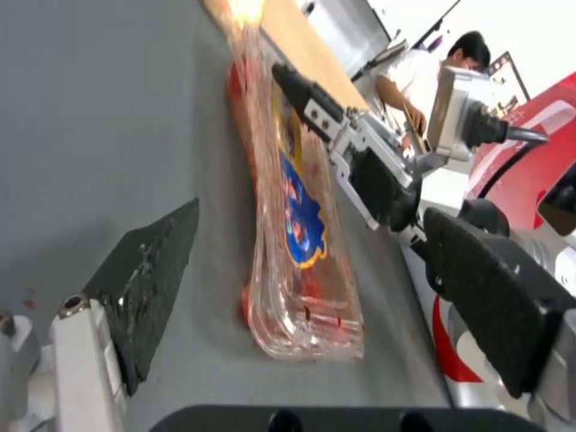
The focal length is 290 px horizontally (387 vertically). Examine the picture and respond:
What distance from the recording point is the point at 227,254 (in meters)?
0.18

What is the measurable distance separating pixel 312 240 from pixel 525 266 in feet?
0.42

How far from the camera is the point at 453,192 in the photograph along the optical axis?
0.646 feet

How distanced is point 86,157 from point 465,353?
0.942ft

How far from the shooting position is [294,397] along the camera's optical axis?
0.564 feet

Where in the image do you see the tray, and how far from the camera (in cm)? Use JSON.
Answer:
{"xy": [300, 240], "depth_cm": 18.8}

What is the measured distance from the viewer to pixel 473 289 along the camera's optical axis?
9.5 centimetres

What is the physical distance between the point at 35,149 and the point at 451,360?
17.36 inches

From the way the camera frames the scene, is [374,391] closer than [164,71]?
No

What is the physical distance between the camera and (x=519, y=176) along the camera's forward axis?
1.118ft

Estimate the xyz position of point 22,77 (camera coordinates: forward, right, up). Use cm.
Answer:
(12.5, -11.5, 4.5)

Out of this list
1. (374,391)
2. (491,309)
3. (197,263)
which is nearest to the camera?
(491,309)

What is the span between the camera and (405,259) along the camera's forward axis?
1.476 feet

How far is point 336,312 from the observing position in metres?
0.19

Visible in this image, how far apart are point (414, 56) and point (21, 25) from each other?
220.8cm

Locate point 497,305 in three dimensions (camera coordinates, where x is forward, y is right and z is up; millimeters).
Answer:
(85, 62, -20)

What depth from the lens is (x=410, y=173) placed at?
0.643ft

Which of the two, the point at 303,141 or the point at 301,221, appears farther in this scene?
the point at 303,141
